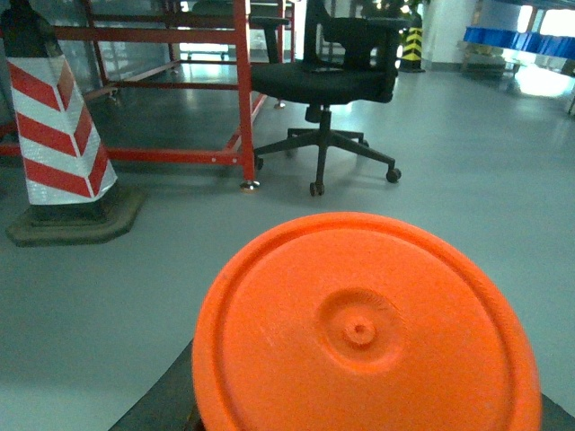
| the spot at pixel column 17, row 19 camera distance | 930 mm |
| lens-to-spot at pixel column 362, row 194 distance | 1445 mm |
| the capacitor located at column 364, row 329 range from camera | 63 mm |
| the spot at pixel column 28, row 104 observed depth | 1006 mm |
